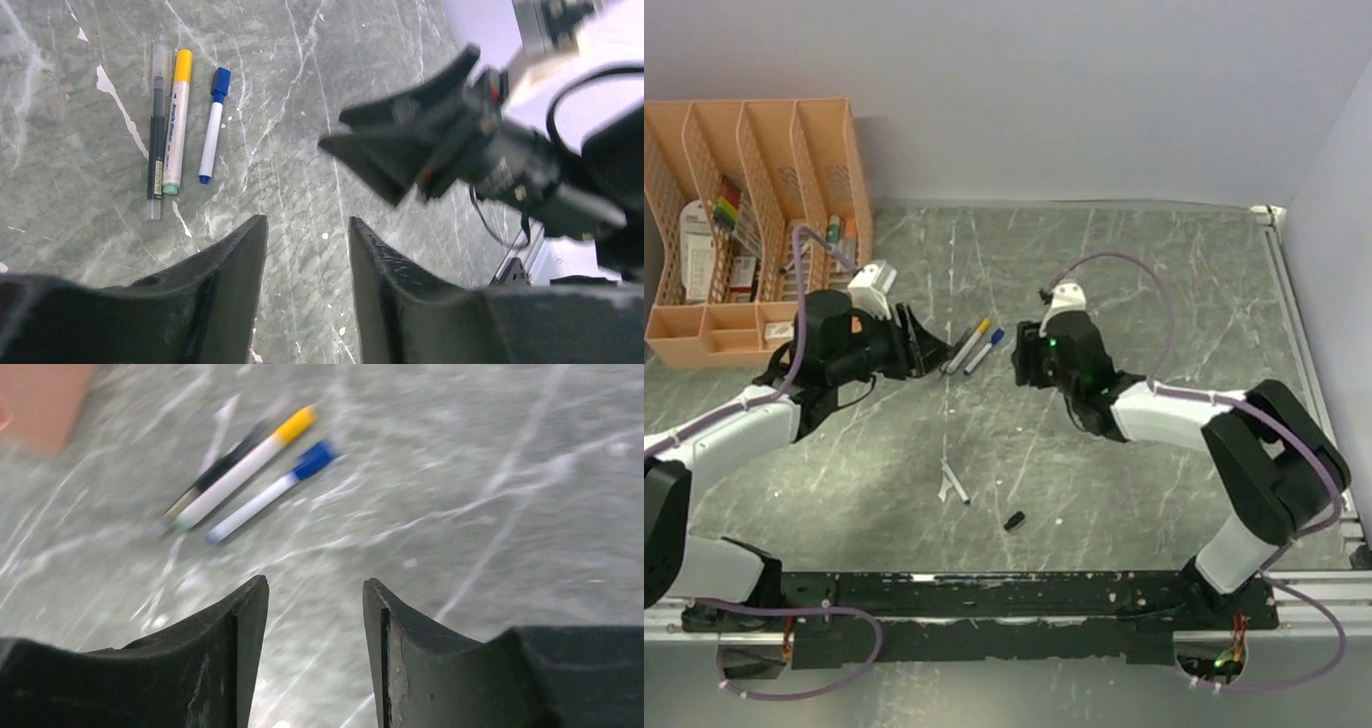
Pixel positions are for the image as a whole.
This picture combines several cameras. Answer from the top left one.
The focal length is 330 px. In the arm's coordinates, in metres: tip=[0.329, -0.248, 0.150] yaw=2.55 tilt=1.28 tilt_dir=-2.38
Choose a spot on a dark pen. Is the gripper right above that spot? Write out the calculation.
Dark pen: at (157, 129)
Going straight down, the gripper lands at: (205, 251)
Error right in the image ≈ -0.052 m
Error up in the image ≈ 0.087 m
Image right, in the arm's axes = (cos(yaw), sin(yaw)) = (cos(2.55), sin(2.55)) = (-0.830, 0.558)
Image up, in the arm's axes = (-sin(yaw), cos(yaw)) = (-0.558, -0.830)
Move = error right · image right + error up · image up = -0.052 · (-0.830, 0.558) + 0.087 · (-0.558, -0.830) = (-0.005, -0.101) m
Goal = tip + move = (0.329, -0.248) + (-0.005, -0.101) = (0.324, -0.349) m
Length of the move = √((-0.005)² + (-0.101)²) = 0.101 m
Lined up (within 0.02 m)? 0.101 ≥ 0.02, so no
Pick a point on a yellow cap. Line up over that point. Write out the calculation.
Yellow cap: at (182, 64)
Going straight down, the gripper lands at: (205, 251)
Error right in the image ≈ -0.043 m
Error up in the image ≈ 0.148 m
Image right, in the arm's axes = (cos(yaw), sin(yaw)) = (cos(2.55), sin(2.55)) = (-0.830, 0.558)
Image up, in the arm's axes = (-sin(yaw), cos(yaw)) = (-0.558, -0.830)
Move = error right · image right + error up · image up = -0.043 · (-0.830, 0.558) + 0.148 · (-0.558, -0.830) = (-0.047, -0.147) m
Goal = tip + move = (0.329, -0.248) + (-0.047, -0.147) = (0.282, -0.395) m
Length of the move = √((-0.047)² + (-0.147)²) = 0.154 m
Lined up before moving (within 0.02 m)? 0.154 ≥ 0.02, so no
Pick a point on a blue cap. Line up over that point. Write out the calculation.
Blue cap: at (220, 81)
Going straight down, the gripper lands at: (205, 251)
Error right in the image ≈ -0.010 m, ignoring height (the point only appears right of the landing spot because of the viewpoint)
Error up in the image ≈ 0.144 m
Image right, in the arm's axes = (cos(yaw), sin(yaw)) = (cos(2.55), sin(2.55)) = (-0.830, 0.558)
Image up, in the arm's axes = (-sin(yaw), cos(yaw)) = (-0.558, -0.830)
Move = error right · image right + error up · image up = -0.010 · (-0.830, 0.558) + 0.144 · (-0.558, -0.830) = (-0.072, -0.125) m
Goal = tip + move = (0.329, -0.248) + (-0.072, -0.125) = (0.257, -0.373) m
Length of the move = √((-0.072)² + (-0.125)²) = 0.144 m
Lined up before moving (within 0.02 m)? 0.144 ≥ 0.02, so no
